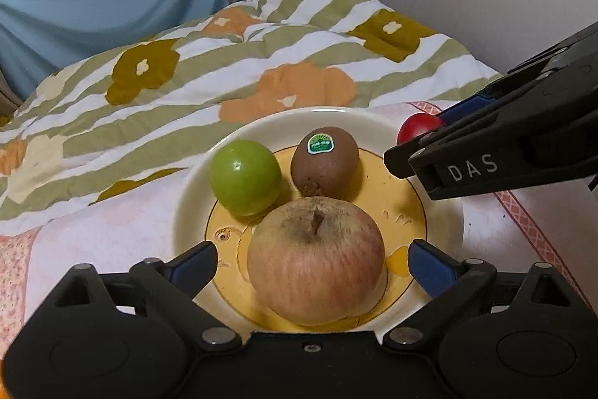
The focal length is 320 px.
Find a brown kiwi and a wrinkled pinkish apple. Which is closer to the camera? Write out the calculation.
Brown kiwi: at (324, 160), depth ≈ 21.7 cm
Wrinkled pinkish apple: at (316, 260), depth ≈ 13.9 cm
Comparison: 13.9 < 21.7
Closer to the camera: wrinkled pinkish apple
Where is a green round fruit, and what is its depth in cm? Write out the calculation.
Location: (246, 177)
Edge pixels: (218, 201), (273, 154)
Apparent span = sqrt((273 - 218)^2 + (201 - 154)^2) = 72 px
Real span ≈ 5.1 cm
Depth = focal length * real span / apparent span = 320 * 5.1 / 72 = 22.7 cm
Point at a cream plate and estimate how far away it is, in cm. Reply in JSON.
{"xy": [190, 192], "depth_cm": 22.9}
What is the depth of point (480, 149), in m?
0.083
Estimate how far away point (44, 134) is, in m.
0.679
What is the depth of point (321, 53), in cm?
69.6
